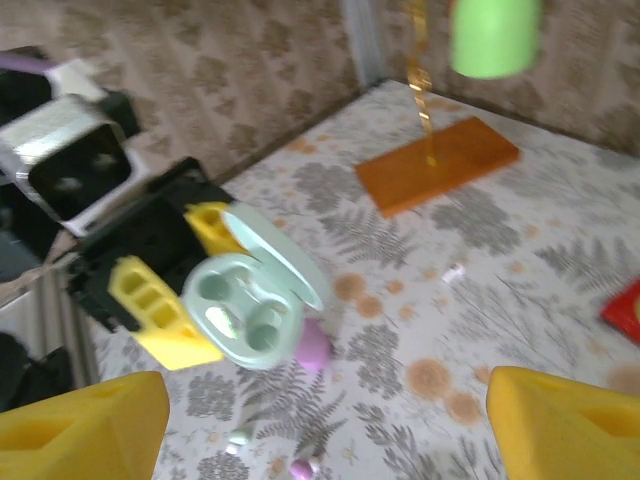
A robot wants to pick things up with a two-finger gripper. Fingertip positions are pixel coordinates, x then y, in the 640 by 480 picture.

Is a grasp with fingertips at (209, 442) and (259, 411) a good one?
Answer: No

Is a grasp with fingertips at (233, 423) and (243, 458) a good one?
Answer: Yes

